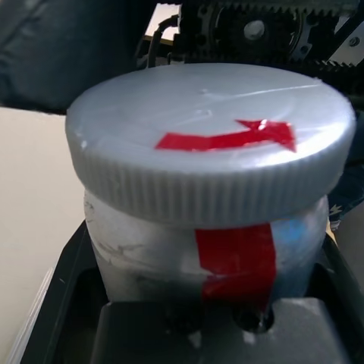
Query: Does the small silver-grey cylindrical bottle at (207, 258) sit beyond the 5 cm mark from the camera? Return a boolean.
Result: True
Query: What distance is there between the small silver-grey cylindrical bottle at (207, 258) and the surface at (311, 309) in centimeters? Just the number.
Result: 2.4
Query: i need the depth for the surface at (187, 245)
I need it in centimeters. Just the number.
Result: 6.2
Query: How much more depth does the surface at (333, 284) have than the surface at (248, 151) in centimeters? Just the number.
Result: 2.1
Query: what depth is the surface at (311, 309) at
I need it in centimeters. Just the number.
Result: 6.1
